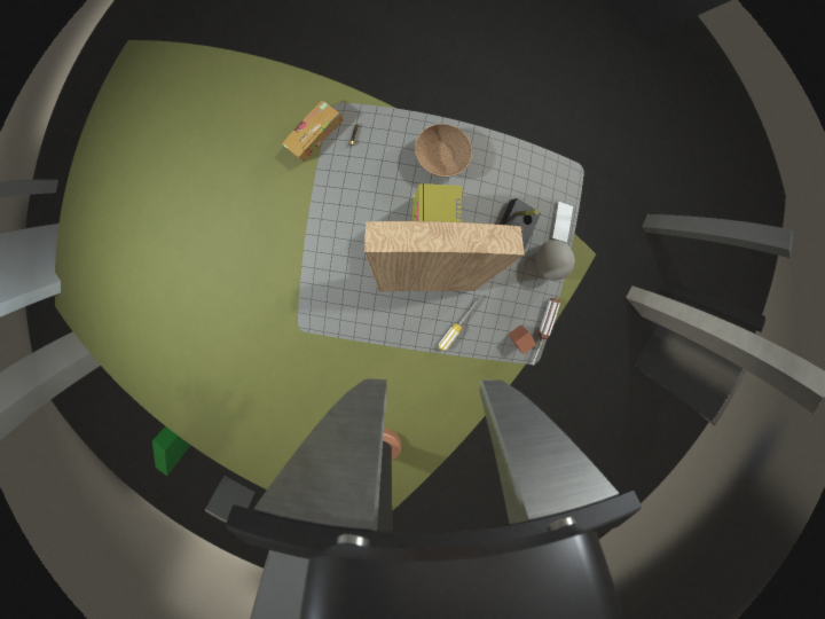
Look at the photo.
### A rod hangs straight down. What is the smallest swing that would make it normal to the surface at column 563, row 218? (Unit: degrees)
1

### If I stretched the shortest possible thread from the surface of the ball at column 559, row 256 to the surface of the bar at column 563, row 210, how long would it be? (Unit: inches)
0.5

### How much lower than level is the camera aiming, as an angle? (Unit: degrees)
74

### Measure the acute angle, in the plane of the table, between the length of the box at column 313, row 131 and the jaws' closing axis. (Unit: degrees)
49

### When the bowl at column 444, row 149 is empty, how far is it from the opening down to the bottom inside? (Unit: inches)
1.3

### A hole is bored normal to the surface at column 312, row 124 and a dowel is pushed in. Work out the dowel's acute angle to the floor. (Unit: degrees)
90

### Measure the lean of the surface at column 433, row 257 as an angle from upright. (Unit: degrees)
24

